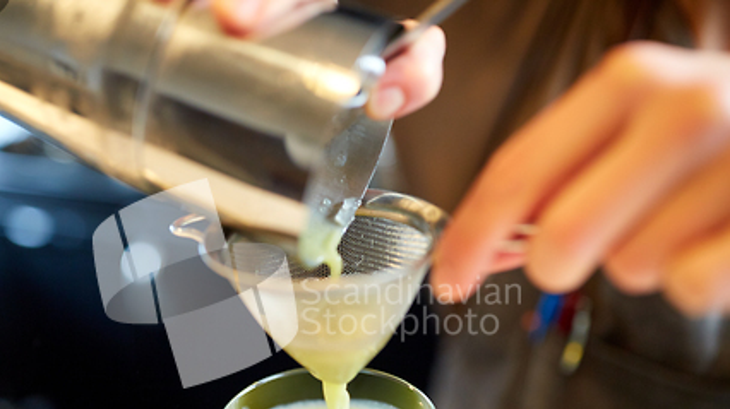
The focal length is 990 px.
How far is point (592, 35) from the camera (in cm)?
53.7
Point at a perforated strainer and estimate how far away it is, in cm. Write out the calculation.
Location: (359, 248)
Opposite edges: (204, 259), (441, 228)
Size in pixels = sqrt((441 - 204)^2 + (259 - 228)^2) = 239 px
Real size: about 9.3 cm
Distance from the camera = focal length * real size / size in pixels = 990 * 9.3 / 239 = 38.5 cm
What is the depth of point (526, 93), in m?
0.571
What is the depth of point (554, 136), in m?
0.295
